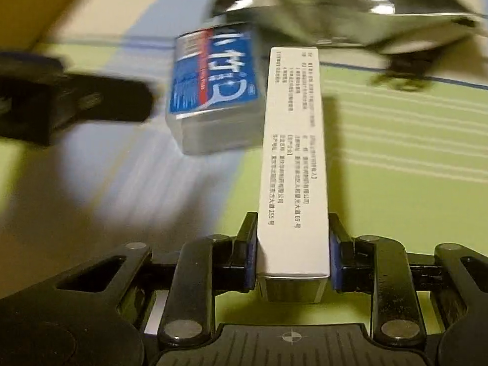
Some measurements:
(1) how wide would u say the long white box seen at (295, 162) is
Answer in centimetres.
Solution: The real-world width of the long white box seen at (295, 162) is close to 2.4 centimetres.
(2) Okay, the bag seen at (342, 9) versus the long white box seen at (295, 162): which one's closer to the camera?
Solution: Of the two, the bag seen at (342, 9) and the long white box seen at (295, 162), the one nearest the camera is the long white box.
